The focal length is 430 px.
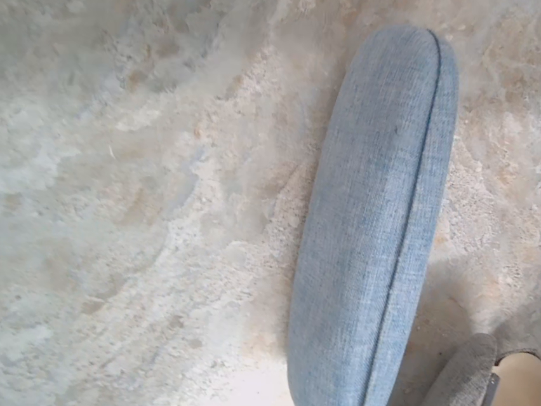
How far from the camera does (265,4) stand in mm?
186

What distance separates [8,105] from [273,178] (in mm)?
102

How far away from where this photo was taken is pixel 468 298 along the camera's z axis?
22.2 cm

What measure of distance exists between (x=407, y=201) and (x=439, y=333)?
0.363ft

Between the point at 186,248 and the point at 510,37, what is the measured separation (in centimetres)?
18.5

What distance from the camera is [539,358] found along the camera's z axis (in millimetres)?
209

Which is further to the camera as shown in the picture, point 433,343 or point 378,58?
point 433,343

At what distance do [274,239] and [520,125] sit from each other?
142 millimetres

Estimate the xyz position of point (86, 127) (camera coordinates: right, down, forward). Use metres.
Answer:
(-0.070, -0.029, 0.191)

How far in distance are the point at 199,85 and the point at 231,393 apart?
0.136 meters

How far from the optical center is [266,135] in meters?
0.197

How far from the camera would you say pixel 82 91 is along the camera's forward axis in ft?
0.617

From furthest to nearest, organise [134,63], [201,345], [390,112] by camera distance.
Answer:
1. [201,345]
2. [134,63]
3. [390,112]

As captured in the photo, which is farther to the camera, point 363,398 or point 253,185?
point 253,185

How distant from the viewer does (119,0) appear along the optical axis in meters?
0.182

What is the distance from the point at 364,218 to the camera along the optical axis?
155 mm

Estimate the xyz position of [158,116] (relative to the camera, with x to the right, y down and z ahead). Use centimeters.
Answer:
(-4.4, -3.4, 19.2)

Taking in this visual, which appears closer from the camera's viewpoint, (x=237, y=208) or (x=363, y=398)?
(x=363, y=398)

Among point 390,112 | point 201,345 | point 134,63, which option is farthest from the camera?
point 201,345

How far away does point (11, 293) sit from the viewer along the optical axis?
20.1cm

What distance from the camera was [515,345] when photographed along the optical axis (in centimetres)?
23.1

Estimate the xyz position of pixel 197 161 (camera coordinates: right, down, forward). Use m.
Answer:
(-0.029, -0.017, 0.197)

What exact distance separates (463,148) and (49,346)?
0.673ft
